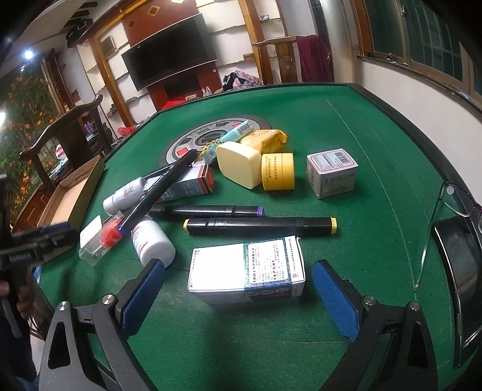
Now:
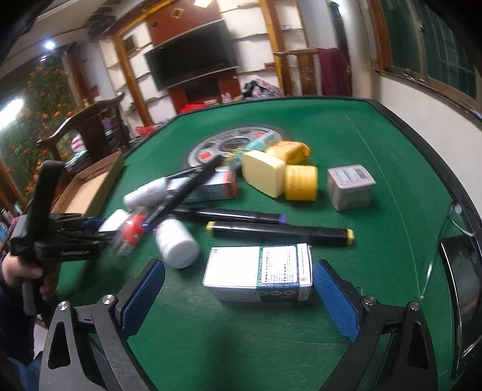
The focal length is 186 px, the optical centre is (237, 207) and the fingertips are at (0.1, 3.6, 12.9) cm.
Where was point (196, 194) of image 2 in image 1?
[172, 192]
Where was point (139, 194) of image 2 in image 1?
[117, 197]
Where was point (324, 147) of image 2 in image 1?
[303, 133]
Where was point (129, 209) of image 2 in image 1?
[109, 213]
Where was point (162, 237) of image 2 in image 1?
[138, 239]
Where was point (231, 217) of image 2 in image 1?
[207, 213]
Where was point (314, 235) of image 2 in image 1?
[295, 226]
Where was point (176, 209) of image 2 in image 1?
[152, 209]
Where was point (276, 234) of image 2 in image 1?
[255, 228]
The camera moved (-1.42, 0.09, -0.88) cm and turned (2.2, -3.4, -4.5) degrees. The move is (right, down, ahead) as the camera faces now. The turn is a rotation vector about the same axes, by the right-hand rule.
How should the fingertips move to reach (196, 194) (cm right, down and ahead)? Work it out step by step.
Same point in image 1: (172, 192)
Lens distortion: too large to triangulate
Depth: about 24.1 cm
Right of the camera = (x - centre x) * depth / focal length = (196 - 237) * 24.1 / 186 = -5.3 cm
Down from the camera = (y - centre y) * depth / focal length = (194 - 207) * 24.1 / 186 = -1.7 cm
From the fingertips = (right, down, depth) - fingertips = (-5.3, -1.7, 24.1) - (0.1, 3.6, 12.9) = (-5.4, -5.3, 11.2) cm
Between the fingers? no
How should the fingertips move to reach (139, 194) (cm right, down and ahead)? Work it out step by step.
Same point in image 1: (117, 197)
Lens distortion: too large to triangulate
Depth: about 26.0 cm
Right of the camera: about -15.2 cm
Down from the camera: about -2.1 cm
From the fingertips = (right, down, depth) - fingertips = (-15.2, -2.1, 26.0) - (0.1, 3.6, 12.9) = (-15.3, -5.7, 13.1) cm
Between the fingers? no
